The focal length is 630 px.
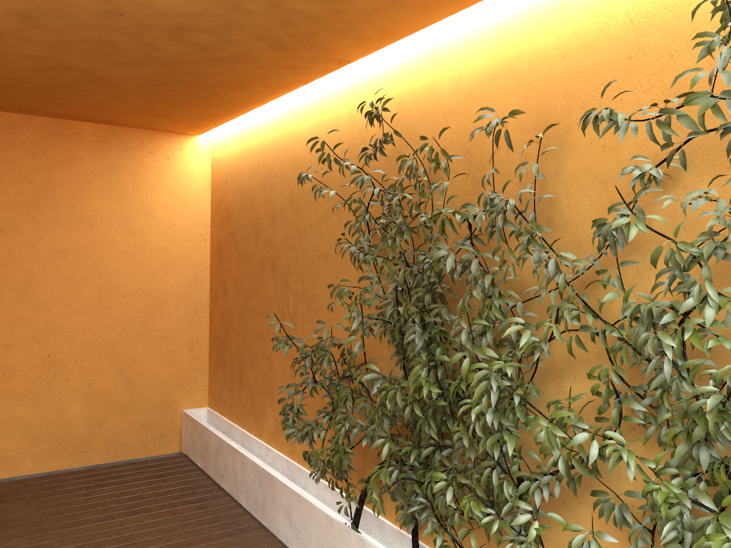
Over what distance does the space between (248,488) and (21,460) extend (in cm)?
212

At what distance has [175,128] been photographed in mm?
5649

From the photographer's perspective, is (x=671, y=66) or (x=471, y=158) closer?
(x=671, y=66)

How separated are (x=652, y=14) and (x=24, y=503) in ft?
16.5

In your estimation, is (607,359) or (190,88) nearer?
(607,359)

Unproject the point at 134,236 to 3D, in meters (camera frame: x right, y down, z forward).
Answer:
(-2.08, -0.34, 5.71)

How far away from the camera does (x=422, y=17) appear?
9.67ft

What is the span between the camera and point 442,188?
2.67 meters

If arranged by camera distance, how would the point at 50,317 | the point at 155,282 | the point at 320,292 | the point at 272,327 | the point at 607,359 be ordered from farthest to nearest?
the point at 155,282, the point at 50,317, the point at 272,327, the point at 320,292, the point at 607,359

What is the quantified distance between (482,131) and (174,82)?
7.39 ft

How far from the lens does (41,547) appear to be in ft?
13.1

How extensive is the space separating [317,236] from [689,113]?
260 cm

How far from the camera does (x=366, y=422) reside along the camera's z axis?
284 centimetres

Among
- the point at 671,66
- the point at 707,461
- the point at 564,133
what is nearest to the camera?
the point at 707,461

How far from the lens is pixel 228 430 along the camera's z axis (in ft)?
18.4

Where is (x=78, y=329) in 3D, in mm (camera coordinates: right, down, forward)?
(-2488, 479, 5482)

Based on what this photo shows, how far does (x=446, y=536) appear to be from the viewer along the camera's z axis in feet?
10.3

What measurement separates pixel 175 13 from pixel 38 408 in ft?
12.6

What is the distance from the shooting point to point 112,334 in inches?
222

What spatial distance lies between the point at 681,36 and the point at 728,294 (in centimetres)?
87

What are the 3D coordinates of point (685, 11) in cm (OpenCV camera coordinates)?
(106, -87, 211)

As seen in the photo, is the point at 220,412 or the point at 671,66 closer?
the point at 671,66

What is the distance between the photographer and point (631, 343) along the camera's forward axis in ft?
6.88
